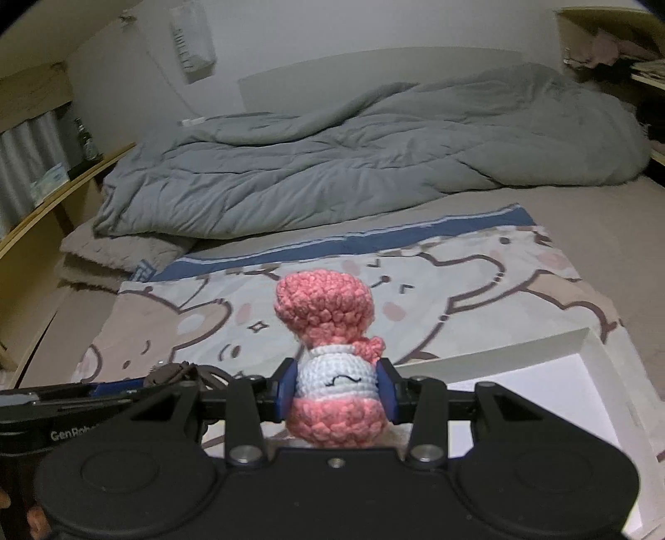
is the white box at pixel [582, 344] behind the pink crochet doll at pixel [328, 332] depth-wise Yes.
